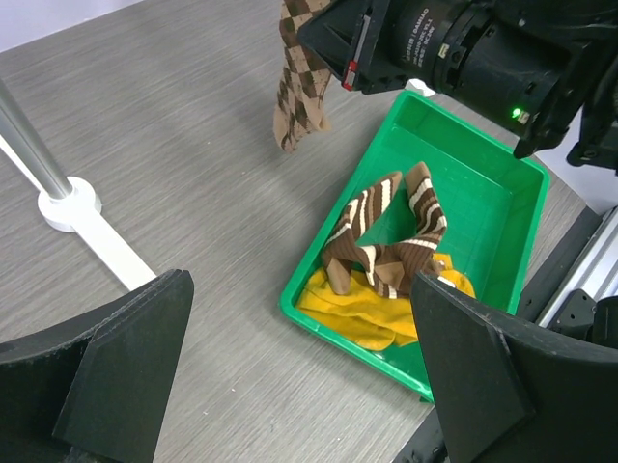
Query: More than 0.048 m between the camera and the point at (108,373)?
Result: Yep.
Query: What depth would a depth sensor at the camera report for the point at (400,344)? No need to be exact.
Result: ~0.44 m.
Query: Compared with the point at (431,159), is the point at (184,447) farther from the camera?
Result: Nope.
